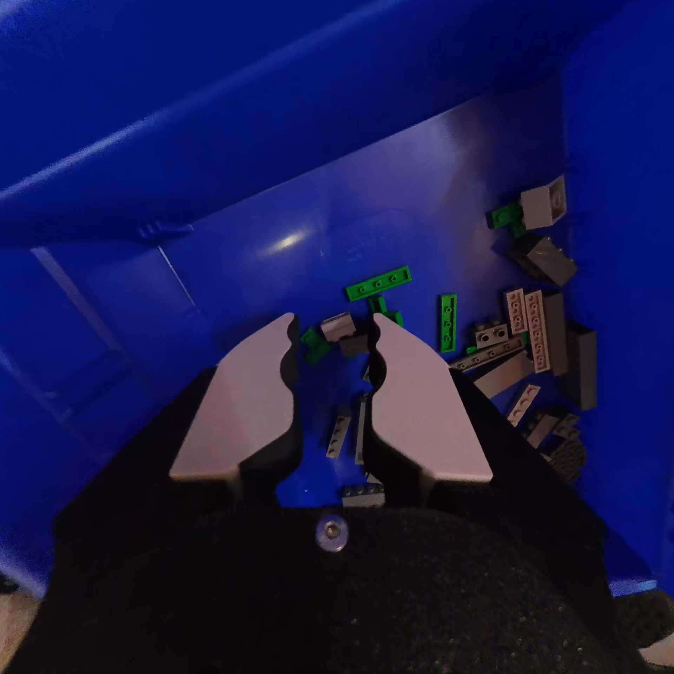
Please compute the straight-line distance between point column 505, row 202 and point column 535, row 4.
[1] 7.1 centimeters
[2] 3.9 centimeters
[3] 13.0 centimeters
[1]
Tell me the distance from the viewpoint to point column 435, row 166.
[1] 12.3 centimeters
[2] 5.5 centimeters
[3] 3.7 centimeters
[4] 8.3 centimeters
[1]
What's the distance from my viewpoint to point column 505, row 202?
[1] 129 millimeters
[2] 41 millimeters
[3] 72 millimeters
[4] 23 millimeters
[1]
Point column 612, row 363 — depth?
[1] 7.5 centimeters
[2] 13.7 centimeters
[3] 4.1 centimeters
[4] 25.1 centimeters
[2]
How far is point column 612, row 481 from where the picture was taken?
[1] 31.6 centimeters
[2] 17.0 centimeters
[2]
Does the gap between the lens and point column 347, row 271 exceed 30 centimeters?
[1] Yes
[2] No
[2]
